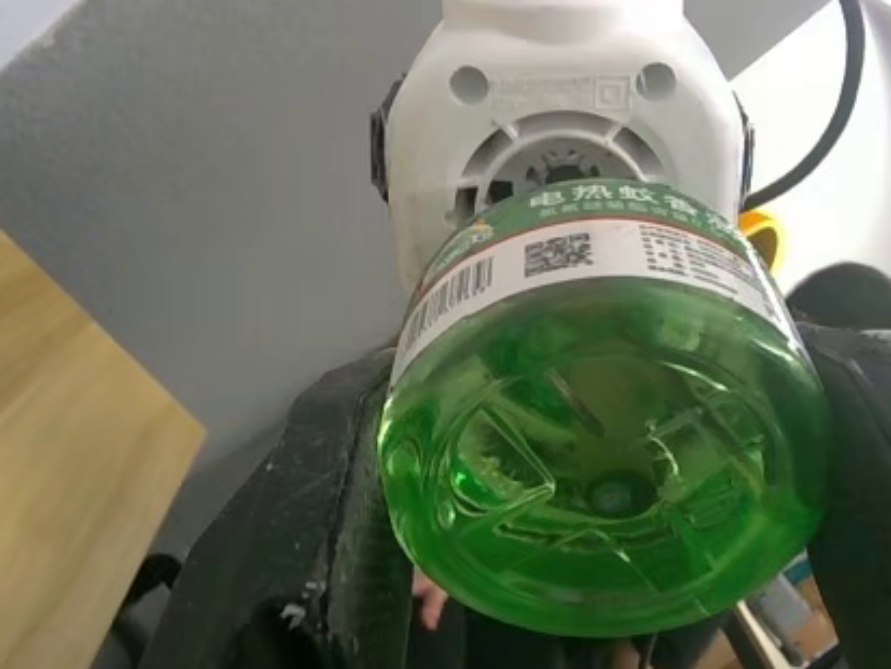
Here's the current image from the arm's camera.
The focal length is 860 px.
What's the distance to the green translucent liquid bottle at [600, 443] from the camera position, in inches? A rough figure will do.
~3 inches.

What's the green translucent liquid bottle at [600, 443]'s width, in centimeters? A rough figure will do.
~4 centimeters.

